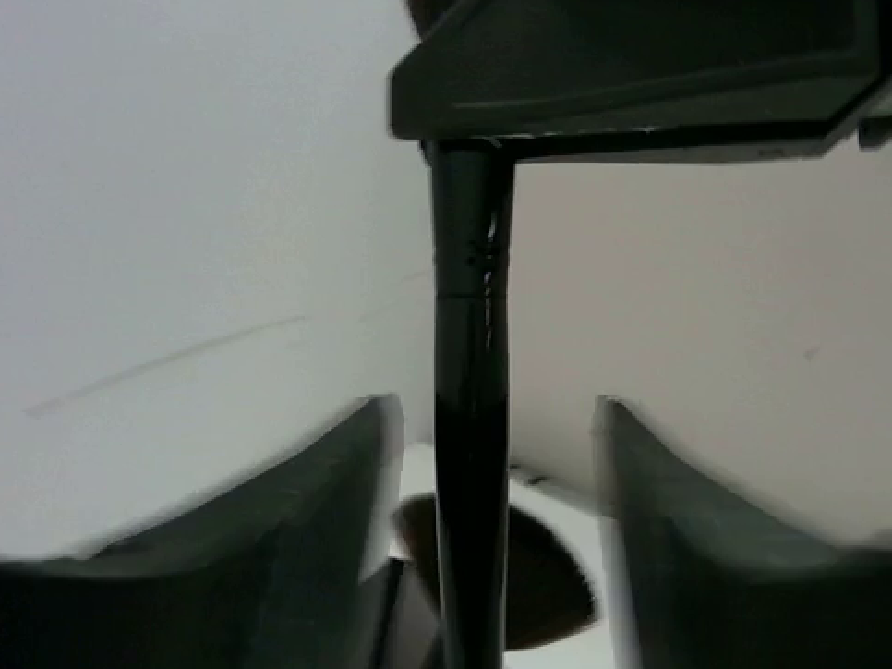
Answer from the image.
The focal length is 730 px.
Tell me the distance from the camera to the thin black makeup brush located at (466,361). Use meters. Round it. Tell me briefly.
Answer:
It's roughly 0.12 meters from the lens.
